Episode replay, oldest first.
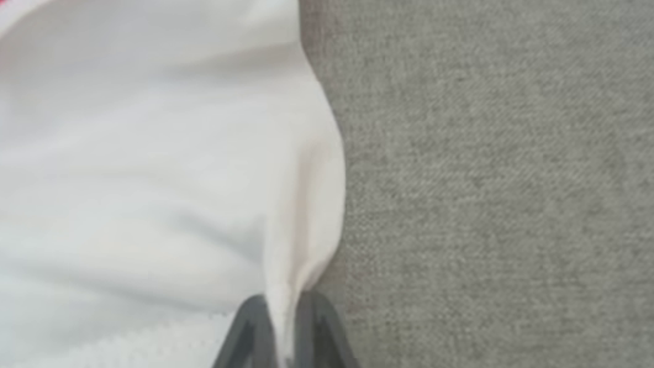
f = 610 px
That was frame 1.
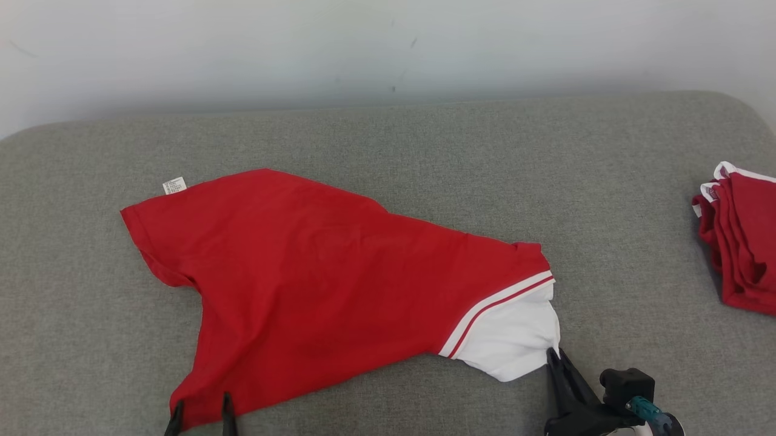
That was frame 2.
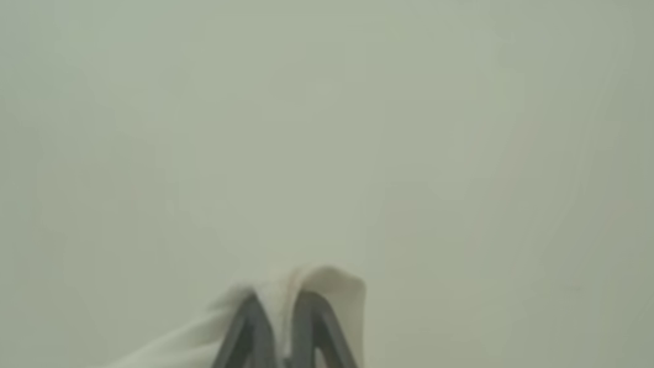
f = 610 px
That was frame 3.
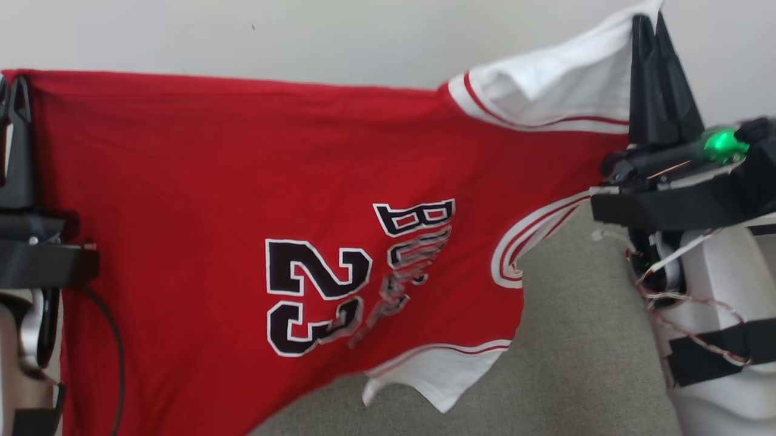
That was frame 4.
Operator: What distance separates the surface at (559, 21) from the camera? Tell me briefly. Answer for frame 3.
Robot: Roughly 62.1 centimeters.
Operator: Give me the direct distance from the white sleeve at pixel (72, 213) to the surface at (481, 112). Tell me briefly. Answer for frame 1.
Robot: I get 8.3 centimeters.
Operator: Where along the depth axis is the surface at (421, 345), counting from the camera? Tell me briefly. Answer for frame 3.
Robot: 51.6 centimeters.
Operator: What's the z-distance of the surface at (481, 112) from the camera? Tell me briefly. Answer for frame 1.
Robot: It's roughly 12.5 centimeters from the lens.
